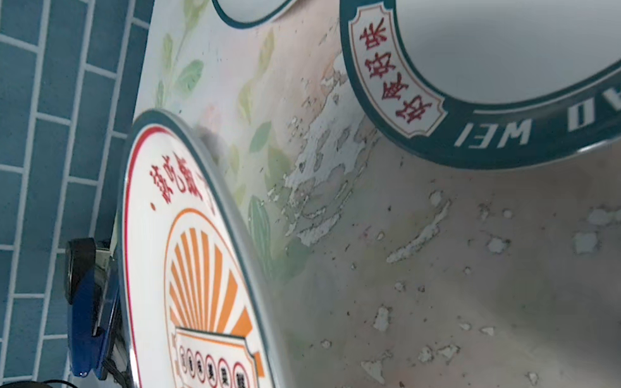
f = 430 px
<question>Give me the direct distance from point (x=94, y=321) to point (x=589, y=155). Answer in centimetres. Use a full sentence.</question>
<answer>The straight-line distance between point (x=94, y=321) and point (x=589, y=155) is 47.5 cm.</answer>
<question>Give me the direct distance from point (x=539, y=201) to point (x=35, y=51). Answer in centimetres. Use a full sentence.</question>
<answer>The straight-line distance between point (x=539, y=201) and point (x=35, y=51) is 52.0 cm.</answer>
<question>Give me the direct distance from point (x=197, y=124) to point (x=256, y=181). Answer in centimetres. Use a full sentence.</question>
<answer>The straight-line distance between point (x=197, y=124) and point (x=256, y=181) is 11.1 cm.</answer>
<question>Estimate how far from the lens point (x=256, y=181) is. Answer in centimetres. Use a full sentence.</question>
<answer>The depth of point (x=256, y=181) is 30.1 cm.</answer>
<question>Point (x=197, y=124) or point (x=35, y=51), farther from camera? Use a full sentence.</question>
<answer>Between point (x=197, y=124) and point (x=35, y=51), the object deeper in the scene is point (x=35, y=51).</answer>
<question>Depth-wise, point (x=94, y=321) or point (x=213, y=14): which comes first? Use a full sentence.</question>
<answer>Between point (x=94, y=321) and point (x=213, y=14), the one closer to the camera is point (x=213, y=14).</answer>
